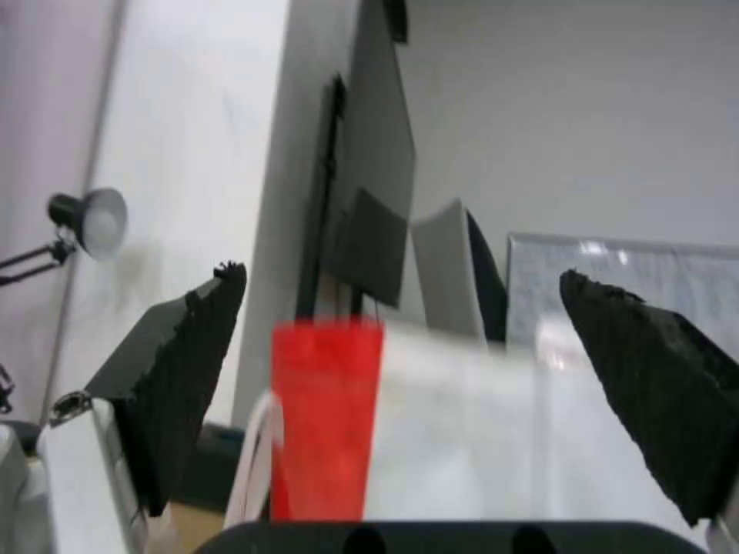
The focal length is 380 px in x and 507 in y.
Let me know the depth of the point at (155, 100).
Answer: around 1.006 m
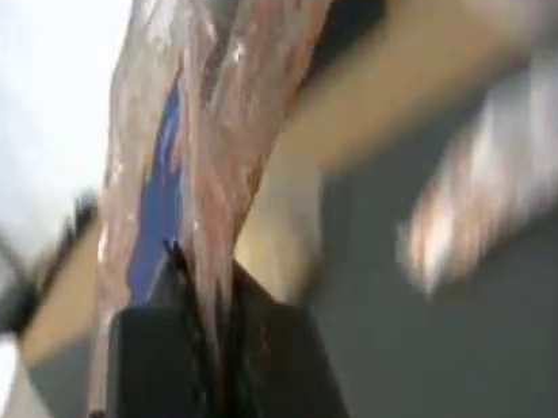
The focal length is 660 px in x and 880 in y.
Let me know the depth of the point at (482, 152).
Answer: around 0.397 m
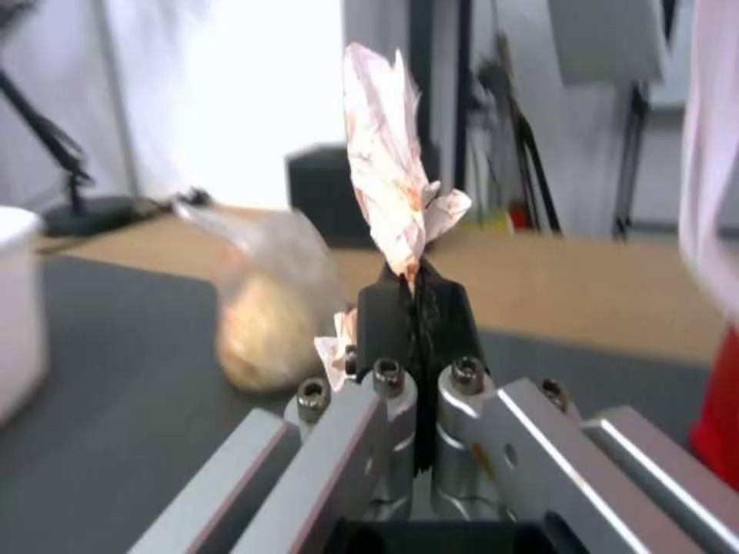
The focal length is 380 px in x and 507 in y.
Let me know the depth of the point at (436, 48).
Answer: around 0.691 m
